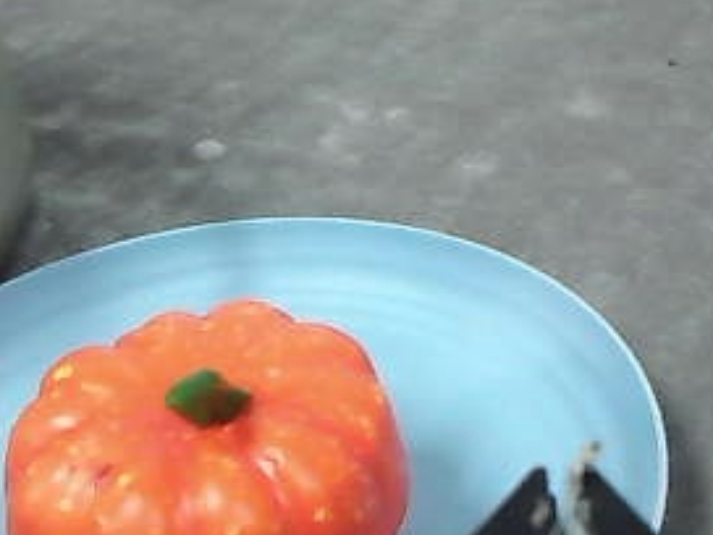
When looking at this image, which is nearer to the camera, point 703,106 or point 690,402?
point 690,402

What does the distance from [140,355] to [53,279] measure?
0.098 meters

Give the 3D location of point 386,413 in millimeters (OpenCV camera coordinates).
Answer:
(6, 31, 250)

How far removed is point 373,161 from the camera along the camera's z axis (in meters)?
0.439

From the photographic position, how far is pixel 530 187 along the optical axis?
41.4 centimetres

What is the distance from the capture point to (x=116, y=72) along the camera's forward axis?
1.706 feet

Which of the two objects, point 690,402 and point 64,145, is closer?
point 690,402

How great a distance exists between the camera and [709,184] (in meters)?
0.404

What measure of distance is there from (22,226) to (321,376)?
16.3 cm

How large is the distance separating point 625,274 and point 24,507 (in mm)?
199

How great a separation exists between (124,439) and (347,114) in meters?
0.255

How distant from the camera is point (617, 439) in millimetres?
284

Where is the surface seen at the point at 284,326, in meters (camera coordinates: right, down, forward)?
(-0.015, 0.013, 0.263)

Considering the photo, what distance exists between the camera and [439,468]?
0.981 feet

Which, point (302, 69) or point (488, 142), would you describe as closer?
point (488, 142)

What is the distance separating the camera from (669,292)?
355 millimetres

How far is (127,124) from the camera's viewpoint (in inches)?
18.84

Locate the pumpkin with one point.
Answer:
(205, 489)
